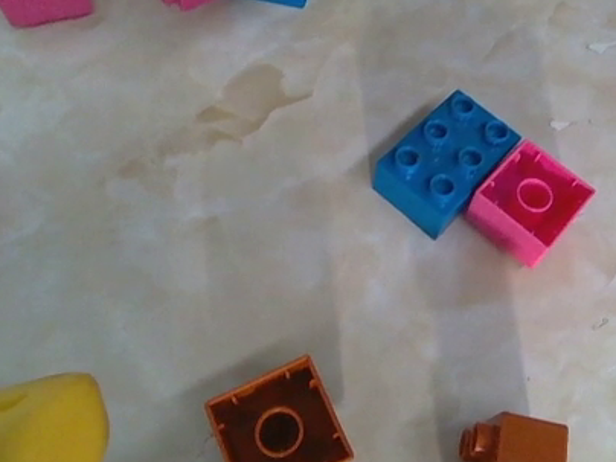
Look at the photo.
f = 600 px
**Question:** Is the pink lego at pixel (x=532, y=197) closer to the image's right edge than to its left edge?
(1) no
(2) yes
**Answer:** 2

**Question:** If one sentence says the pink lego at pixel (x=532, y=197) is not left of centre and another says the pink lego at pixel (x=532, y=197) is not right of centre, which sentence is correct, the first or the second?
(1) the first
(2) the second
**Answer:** 1

